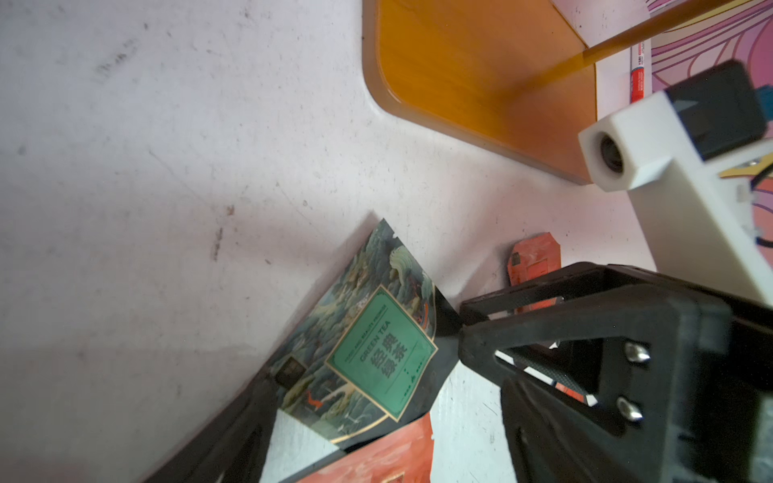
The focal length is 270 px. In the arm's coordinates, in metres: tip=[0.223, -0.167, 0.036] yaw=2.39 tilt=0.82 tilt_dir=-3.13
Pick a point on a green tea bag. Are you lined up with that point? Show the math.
Green tea bag: at (377, 347)
Spot straight below the gripper: (356, 369)
Error right in the image ≈ 0.011 m
Error up in the image ≈ 0.006 m
Image right, in the arm's axes = (cos(yaw), sin(yaw)) = (cos(2.39), sin(2.39)) = (-0.731, 0.683)
Image up, in the arm's axes = (-sin(yaw), cos(yaw)) = (-0.683, -0.731)
Move = error right × image right + error up × image up = 0.011 × (-0.731, 0.683) + 0.006 × (-0.683, -0.731) = (-0.012, 0.003) m
New position = tip + move = (0.223, -0.167) + (-0.012, 0.003) = (0.211, -0.164) m
Distance to move = √((-0.012)² + 0.003²) = 0.012 m
Lined up (within 0.02 m)? 0.012 < 0.02, so yes
